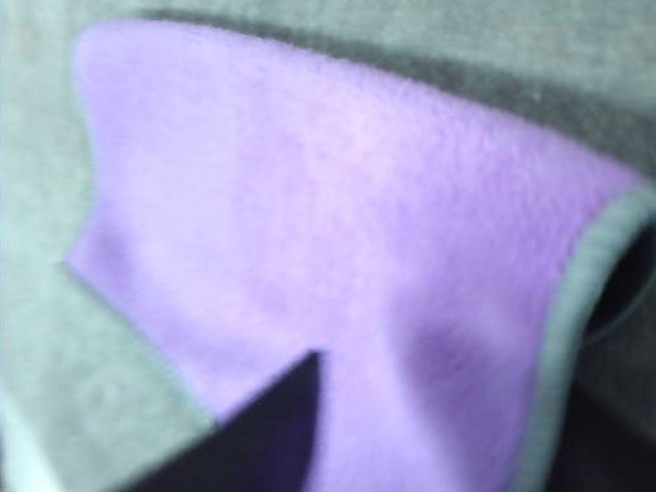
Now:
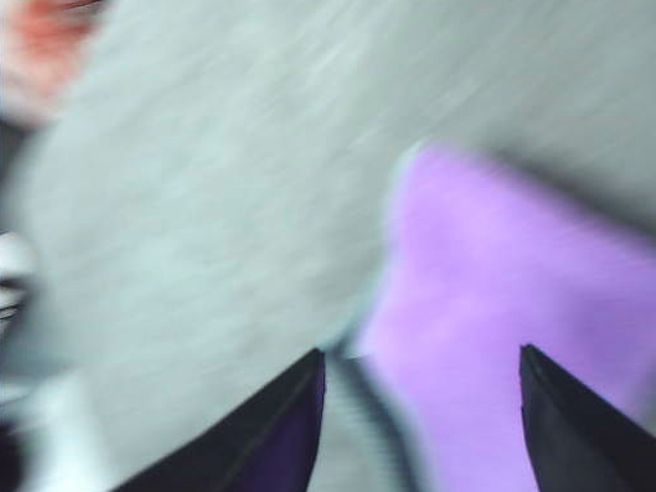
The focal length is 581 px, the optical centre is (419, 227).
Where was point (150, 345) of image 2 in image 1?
[19, 313]
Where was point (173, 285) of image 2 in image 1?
[16, 252]
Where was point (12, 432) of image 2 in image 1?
out of view
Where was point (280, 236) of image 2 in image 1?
[57, 166]
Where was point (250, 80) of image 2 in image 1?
[8, 32]
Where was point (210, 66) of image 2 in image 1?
out of view
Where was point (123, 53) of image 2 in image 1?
out of view
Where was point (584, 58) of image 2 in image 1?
out of view
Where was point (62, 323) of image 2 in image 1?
out of view
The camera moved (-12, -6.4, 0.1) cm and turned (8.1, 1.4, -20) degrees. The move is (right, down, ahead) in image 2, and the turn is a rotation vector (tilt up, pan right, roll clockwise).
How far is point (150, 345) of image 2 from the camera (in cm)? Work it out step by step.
Same point in image 1: (19, 313)
Lens distortion: small
With the camera's turn undone = (19, 313) rotated by (-8.1, -1.4, 20) degrees = (-28, 248)
Parallax in x = -28 - 150 = -178 px
Pixels from centre = -28 - 419 = -447 px
Depth = (focal length × move right - pixels from centre × move ahead) / parallax = (581 × (-12) - (-447) × 0.1) / (-178) = (-6972 - (-44.7)) / (-178) = -6927.3 / (-178) = 38.9 cm
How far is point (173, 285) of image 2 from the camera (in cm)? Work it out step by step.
Same point in image 1: (16, 252)
Lens distortion: small
With the camera's turn undone = (16, 252) rotated by (-8.1, -1.4, 20) degrees = (-3, 189)
Parallax in x = -3 - 173 = -176 px
Pixels from centre = -3 - 419 = -422 px
Depth = (focal length × move right - pixels from centre × move ahead) / parallax = (581 × (-12) - (-422) × 0.1) / (-176) = (-6972 - (-42.2)) / (-176) = -6929.8 / (-176) = 39.4 cm
